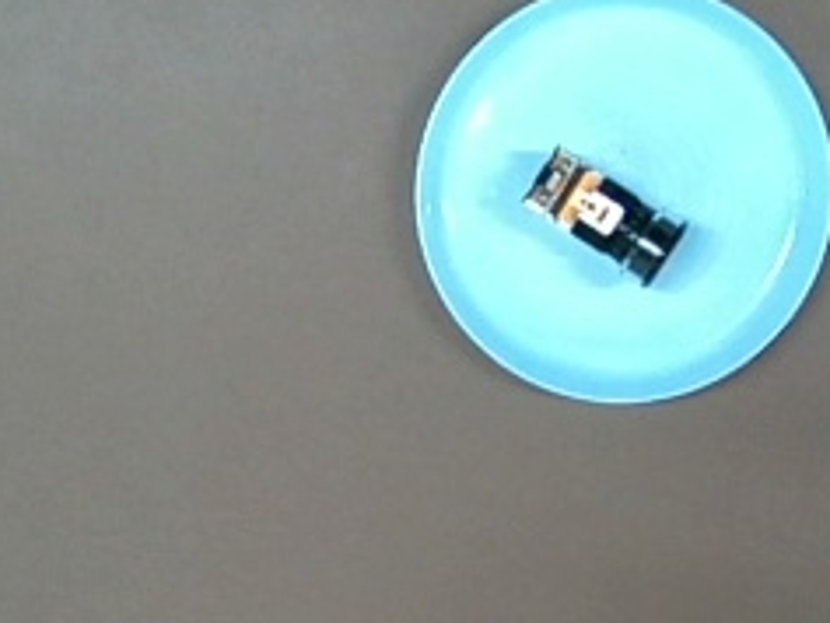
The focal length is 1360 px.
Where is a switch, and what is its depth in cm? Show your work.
Location: (607, 211)
Edge pixels: (542, 174), (667, 258)
Size in the image = √((667 - 542)² + (258 - 174)²) = 151 px
Actual size ≈ 6.6 cm
Distance = focal length × actual size / size in the image = 1360 × 6.6 / 151 = 59.4 cm
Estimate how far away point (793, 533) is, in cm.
64.8
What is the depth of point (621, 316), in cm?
62.6
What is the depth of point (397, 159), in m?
0.624
